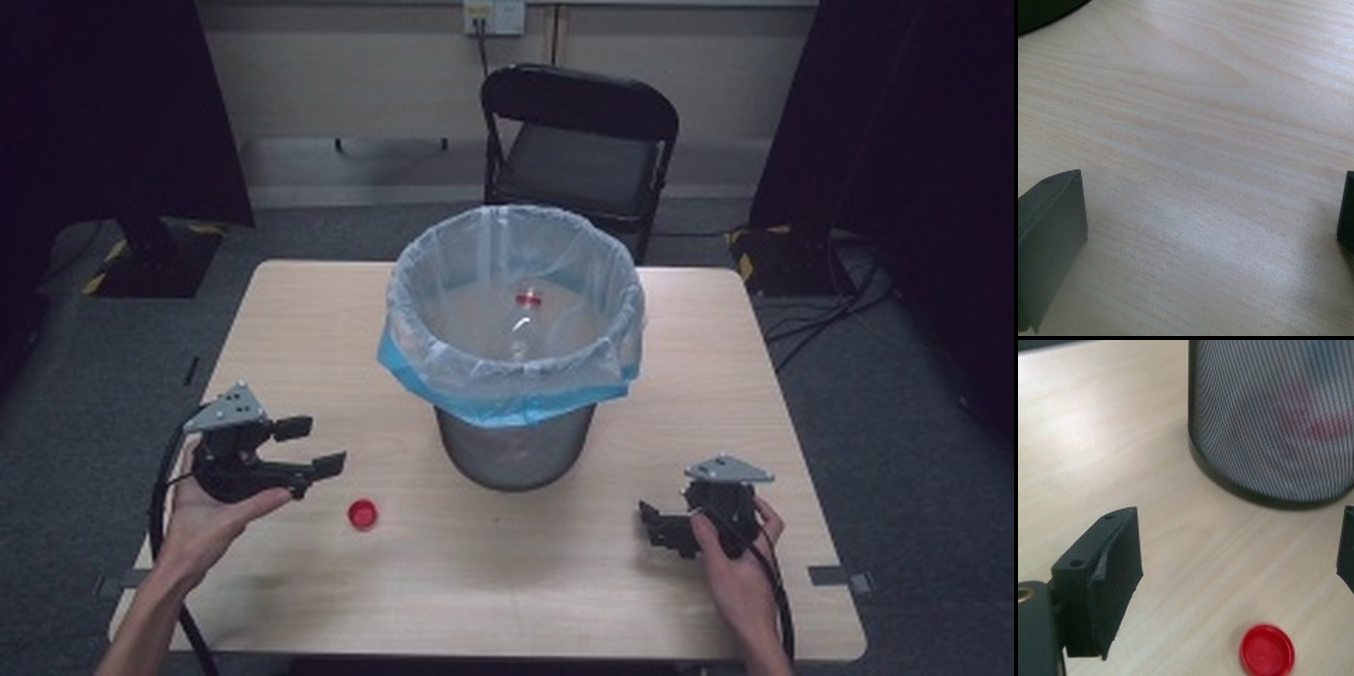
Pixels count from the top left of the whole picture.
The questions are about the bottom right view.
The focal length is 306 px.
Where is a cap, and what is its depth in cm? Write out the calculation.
Location: (1268, 650)
Edge pixels: (1240, 650), (1294, 650)
Apparent span = 1294 - 1240 = 54 px
Actual span ≈ 3.3 cm
Distance = focal length * actual span / apparent span = 306 * 3.3 / 54 = 18.7 cm
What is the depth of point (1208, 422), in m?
0.257
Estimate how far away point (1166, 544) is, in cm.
23.5
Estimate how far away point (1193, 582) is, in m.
0.217
